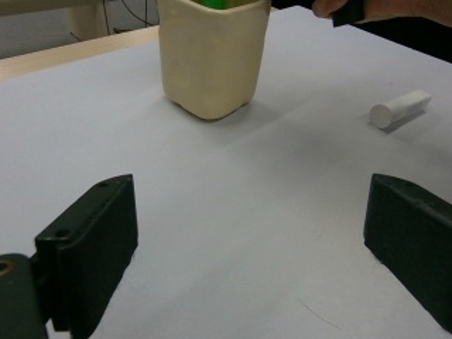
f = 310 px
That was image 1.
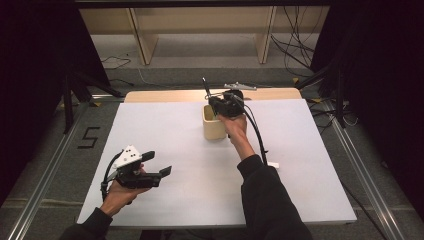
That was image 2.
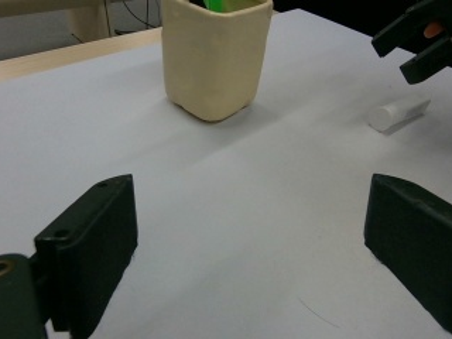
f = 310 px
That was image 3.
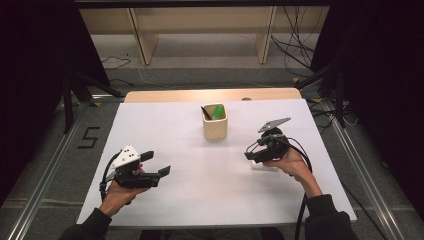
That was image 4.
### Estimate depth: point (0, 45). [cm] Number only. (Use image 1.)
176.4

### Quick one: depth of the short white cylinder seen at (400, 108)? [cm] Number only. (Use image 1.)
33.3

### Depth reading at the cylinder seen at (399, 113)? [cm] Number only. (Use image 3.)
33.7

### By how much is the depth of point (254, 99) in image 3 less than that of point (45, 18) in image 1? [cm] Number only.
172.5

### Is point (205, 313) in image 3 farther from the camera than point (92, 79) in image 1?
No

